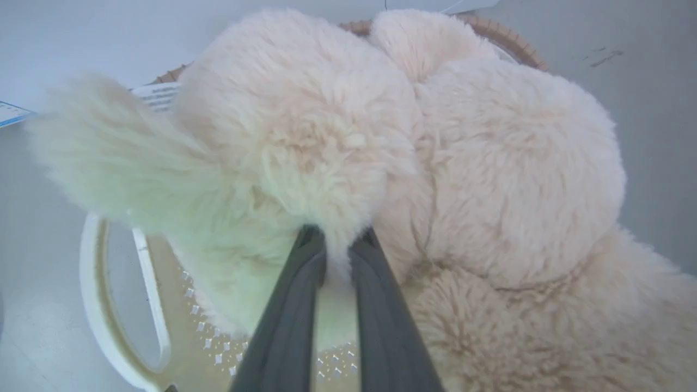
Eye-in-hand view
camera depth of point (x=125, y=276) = 287 millimeters
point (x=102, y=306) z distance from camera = 128 millimeters
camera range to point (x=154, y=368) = 144 millimeters
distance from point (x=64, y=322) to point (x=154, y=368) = 245 millimeters
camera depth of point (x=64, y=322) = 275 millimeters
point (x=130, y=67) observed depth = 224 millimeters
